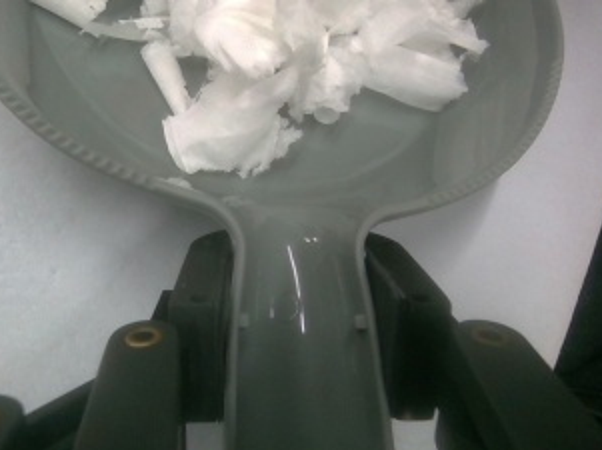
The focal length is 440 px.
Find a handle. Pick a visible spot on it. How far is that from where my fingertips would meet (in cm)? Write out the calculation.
Where the fingertips would meet: at (287, 269), depth ≈ 11.4 cm
Handle: at (307, 413), depth ≈ 7.0 cm
Forward = object depth − fingertip depth = 7.0 − 11.4 = -4.4 cm
Right of the fingertips ≈ 0.0 cm
Down from the fingertips ≈ 2.1 cm
Distance = √(forward² + right² + down²) = √((-4.4)² + 0.0² + 2.1²) = 4.9 cm
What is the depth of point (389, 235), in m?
0.12
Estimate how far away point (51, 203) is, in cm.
11.9
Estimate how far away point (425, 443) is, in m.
0.10
